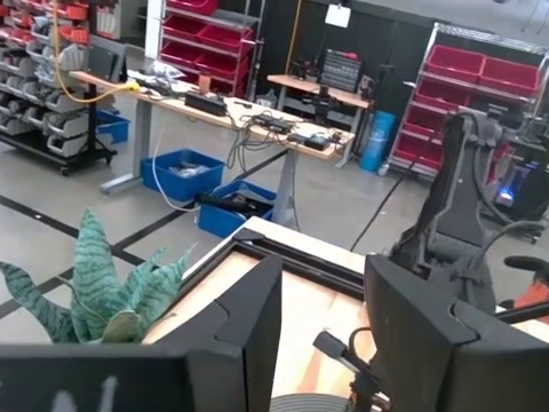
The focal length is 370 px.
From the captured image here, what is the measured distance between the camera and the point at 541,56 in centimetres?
372.6

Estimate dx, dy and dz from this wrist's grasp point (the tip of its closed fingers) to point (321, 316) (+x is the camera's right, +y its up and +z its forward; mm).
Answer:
(75, -189, 587)

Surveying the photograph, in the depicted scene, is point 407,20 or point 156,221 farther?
point 407,20

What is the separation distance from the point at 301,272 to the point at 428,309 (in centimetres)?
74.2

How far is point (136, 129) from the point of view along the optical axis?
282.6cm

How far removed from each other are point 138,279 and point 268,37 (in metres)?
4.915

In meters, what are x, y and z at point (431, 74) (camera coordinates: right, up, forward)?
(1.798, 1.495, 4.143)

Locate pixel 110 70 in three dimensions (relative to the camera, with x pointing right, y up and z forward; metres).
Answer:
(-1.042, 0.862, 2.399)

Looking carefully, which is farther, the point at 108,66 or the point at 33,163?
the point at 33,163

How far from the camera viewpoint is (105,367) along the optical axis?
36 millimetres

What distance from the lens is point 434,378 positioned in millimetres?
63

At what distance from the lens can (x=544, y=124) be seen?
3.479 metres

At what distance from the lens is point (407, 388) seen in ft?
0.246

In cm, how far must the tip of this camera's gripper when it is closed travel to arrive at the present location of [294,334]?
56.8

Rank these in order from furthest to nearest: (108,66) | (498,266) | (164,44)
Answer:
(164,44) > (498,266) > (108,66)

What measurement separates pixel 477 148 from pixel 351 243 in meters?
2.405

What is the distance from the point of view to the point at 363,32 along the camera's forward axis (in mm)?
4390

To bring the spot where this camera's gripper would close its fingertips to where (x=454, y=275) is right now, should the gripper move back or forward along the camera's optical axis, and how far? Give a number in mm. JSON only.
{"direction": "forward", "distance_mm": 233}

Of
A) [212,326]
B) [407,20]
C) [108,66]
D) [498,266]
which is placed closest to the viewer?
[212,326]

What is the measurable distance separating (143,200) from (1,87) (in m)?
1.318

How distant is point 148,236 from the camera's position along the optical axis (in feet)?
7.682

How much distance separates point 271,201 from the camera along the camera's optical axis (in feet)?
8.774

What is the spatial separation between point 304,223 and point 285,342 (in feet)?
7.752

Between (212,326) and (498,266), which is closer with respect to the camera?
(212,326)

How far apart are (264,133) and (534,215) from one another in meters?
3.060

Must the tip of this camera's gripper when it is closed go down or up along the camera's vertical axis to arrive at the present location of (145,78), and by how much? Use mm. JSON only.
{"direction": "up", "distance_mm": 861}

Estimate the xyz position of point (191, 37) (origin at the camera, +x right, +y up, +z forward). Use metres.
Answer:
(-1.054, 2.154, 4.779)
